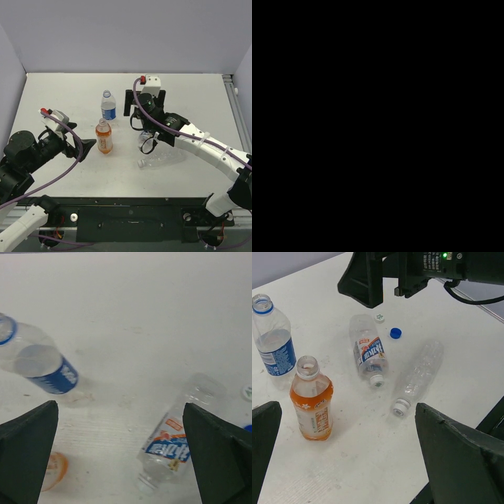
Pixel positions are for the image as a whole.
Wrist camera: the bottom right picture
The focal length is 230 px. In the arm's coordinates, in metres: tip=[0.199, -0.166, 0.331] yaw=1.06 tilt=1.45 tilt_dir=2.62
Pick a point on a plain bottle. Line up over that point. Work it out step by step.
Plain bottle: pixel (420, 370)
Spot straight below the gripper: (335, 482)
Offset right in the picture ≈ 0.190 m
Offset up in the picture ≈ 0.248 m
Picture right, in the arm's axes = (cos(yaw), sin(yaw)) = (cos(1.06), sin(1.06)) = (0.489, 0.872)
Picture up, in the arm's axes = (-sin(yaw), cos(yaw)) = (-0.872, 0.489)
Move = offset right · picture right + offset up · picture up = 0.190 · (0.489, 0.872) + 0.248 · (-0.872, 0.489) = (-0.123, 0.287) m
Target = tip + move = (0.199, -0.166) + (-0.123, 0.287) = (0.076, 0.121) m
Length of the move = √((-0.123)² + 0.287²) = 0.312 m
Lined up before moving (within 0.02 m)? 0.312 ≥ 0.02, so no
